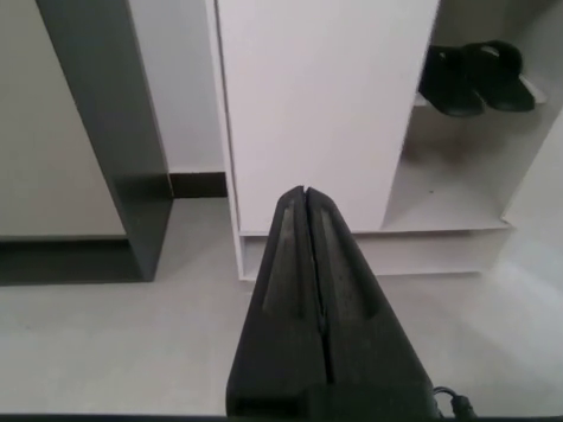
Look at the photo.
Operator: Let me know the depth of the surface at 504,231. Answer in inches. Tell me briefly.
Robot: The camera is separated from the surface at 504,231 by 25.4in.
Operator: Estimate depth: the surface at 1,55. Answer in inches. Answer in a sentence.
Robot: The estimated depth of the surface at 1,55 from the camera is 16.3in.
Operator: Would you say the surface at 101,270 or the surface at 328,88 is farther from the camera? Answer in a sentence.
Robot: Looking at the surface at 101,270 and the surface at 328,88, the one further back is the surface at 101,270.
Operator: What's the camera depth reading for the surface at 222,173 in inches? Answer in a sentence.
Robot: The surface at 222,173 has a depth from the camera of 32.8in.
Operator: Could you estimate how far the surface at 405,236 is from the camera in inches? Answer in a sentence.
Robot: From where the picture was taken, the surface at 405,236 is about 29.2in away.
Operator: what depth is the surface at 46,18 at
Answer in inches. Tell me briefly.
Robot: The surface at 46,18 sits 15.5in from the camera.
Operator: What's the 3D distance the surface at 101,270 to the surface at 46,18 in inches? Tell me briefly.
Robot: Straight-line distance, the surface at 101,270 to the surface at 46,18: 16.7in.
